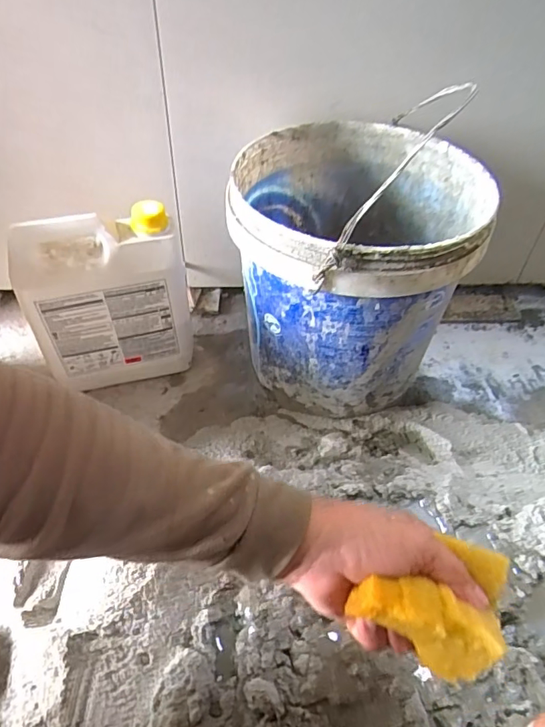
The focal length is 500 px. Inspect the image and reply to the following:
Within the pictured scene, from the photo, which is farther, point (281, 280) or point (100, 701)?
point (281, 280)

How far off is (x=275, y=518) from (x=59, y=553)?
116mm

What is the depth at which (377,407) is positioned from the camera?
27.76 inches

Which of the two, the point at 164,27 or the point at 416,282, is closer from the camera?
the point at 416,282

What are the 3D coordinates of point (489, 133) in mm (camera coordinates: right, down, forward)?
(344, -365, 802)

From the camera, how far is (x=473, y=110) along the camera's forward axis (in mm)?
778

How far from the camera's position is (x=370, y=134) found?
0.68m

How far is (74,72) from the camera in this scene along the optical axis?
639 mm

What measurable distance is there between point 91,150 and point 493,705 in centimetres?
80.7

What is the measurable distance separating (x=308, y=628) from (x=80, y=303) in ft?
1.49

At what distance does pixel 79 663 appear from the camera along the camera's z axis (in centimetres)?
45.3

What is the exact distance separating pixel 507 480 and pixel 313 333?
31.9 cm

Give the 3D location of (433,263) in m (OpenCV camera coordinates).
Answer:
(0.161, -0.100, 0.504)

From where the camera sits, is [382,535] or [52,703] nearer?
[382,535]

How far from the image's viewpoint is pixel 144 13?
1.969 feet

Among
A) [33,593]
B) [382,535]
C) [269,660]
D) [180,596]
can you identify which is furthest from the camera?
[33,593]

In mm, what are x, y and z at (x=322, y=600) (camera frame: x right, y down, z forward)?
(30, 143, 306)

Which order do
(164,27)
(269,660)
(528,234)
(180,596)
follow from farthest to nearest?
(528,234) > (164,27) > (180,596) > (269,660)

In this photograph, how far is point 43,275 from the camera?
0.61 meters

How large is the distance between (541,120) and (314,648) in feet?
2.63

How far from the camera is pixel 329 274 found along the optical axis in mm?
501

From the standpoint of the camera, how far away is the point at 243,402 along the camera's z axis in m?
0.76

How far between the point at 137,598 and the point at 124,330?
342 mm
